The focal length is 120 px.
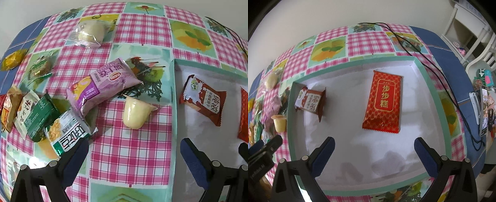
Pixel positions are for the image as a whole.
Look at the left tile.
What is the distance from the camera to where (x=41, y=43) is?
10.16 inches

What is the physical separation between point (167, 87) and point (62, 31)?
31.8cm

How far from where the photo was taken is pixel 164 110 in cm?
17.3

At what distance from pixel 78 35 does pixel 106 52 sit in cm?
6.8

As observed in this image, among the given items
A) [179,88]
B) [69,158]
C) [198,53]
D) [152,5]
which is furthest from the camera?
[152,5]

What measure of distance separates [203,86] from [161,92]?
72 mm

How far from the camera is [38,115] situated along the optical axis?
0.156m

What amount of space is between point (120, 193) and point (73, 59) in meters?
0.258

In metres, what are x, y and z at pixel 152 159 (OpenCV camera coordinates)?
(0.040, 0.083, 0.150)

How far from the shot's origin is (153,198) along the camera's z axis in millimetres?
127

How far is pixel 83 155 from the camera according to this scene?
9.2 cm

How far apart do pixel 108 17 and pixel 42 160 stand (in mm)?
360

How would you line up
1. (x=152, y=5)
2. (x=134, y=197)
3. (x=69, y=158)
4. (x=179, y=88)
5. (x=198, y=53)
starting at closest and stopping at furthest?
1. (x=69, y=158)
2. (x=134, y=197)
3. (x=179, y=88)
4. (x=198, y=53)
5. (x=152, y=5)

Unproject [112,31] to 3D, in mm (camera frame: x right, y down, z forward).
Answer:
(-28, -157, 236)

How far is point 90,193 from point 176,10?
1.619 ft

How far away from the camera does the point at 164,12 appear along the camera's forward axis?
0.259m

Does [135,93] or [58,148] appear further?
[135,93]

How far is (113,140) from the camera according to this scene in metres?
0.164

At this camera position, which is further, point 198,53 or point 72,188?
point 198,53

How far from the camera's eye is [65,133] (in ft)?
0.477

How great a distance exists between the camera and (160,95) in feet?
0.595

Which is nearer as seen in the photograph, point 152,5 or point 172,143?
point 172,143

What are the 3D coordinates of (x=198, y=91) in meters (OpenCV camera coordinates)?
(0.109, -0.015, 0.150)
